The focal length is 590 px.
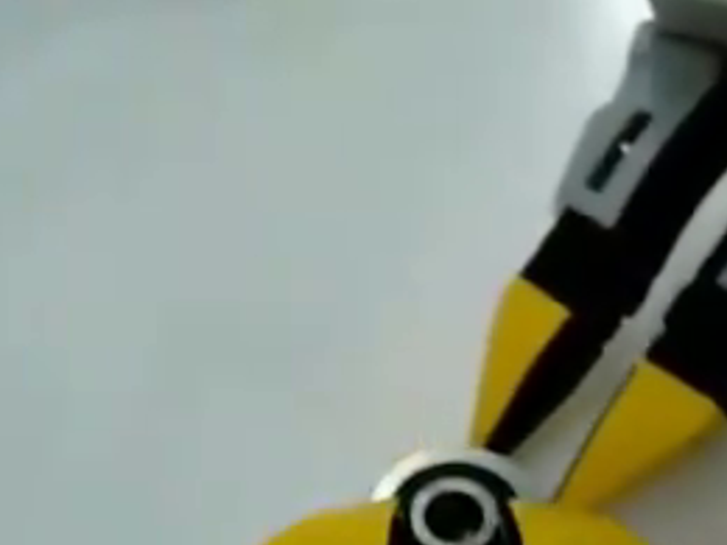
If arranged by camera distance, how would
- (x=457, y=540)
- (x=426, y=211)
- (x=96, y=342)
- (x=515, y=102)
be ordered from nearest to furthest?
1. (x=457, y=540)
2. (x=96, y=342)
3. (x=426, y=211)
4. (x=515, y=102)

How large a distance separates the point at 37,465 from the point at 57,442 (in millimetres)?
10

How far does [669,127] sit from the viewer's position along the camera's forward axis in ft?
0.434

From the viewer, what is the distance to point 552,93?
0.977 ft

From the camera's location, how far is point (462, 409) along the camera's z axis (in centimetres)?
16.6

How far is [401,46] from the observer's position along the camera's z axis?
361mm

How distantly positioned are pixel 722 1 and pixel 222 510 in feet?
0.582

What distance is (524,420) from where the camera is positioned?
0.476 feet

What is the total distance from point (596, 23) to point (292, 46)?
217 mm

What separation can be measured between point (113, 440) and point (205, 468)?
0.034 m

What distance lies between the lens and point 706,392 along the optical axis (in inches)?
4.12

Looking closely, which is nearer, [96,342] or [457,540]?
[457,540]

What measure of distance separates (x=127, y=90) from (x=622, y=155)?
0.321 metres

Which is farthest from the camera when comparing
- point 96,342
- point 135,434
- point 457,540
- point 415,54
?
point 415,54

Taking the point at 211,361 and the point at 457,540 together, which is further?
the point at 211,361

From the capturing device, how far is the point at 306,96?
317mm

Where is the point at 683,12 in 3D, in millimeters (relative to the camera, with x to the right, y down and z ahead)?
(78, -64, 122)

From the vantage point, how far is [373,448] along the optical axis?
0.160 m

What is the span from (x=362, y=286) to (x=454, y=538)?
100mm

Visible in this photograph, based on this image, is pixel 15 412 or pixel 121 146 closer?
pixel 15 412

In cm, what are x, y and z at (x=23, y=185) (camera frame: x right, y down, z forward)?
(-18.7, -4.3, 28.5)

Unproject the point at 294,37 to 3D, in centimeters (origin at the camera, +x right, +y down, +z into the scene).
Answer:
(-5.1, -16.1, 38.9)

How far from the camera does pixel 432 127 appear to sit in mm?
281
